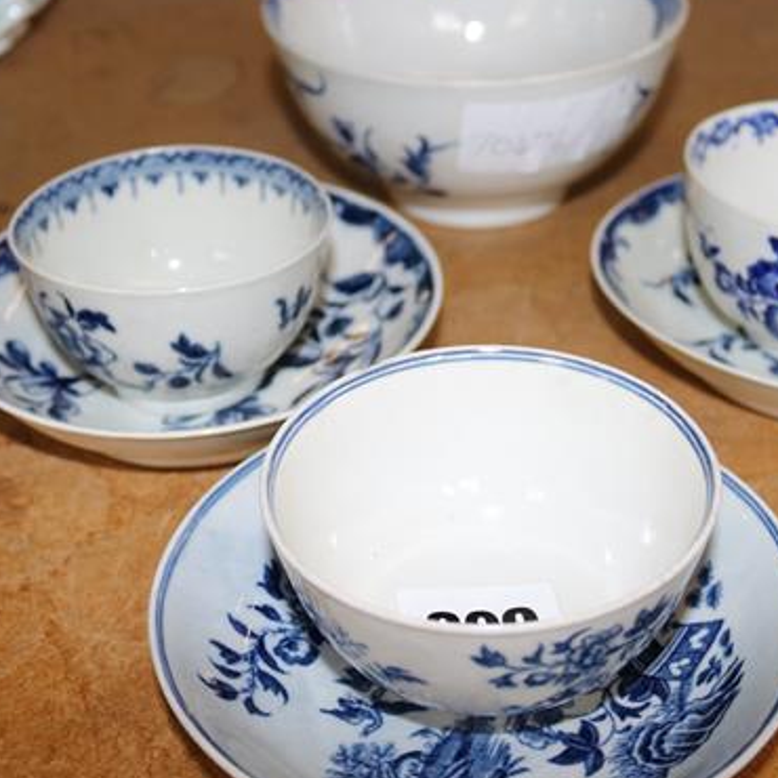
how wide would u say the tea bowl at pixel (488, 524) is
In centimetres, please.
Answer: 8
Depth estimate for the blue and white saucer at pixel (446, 758), please. In centimetres, please.
Answer: 42
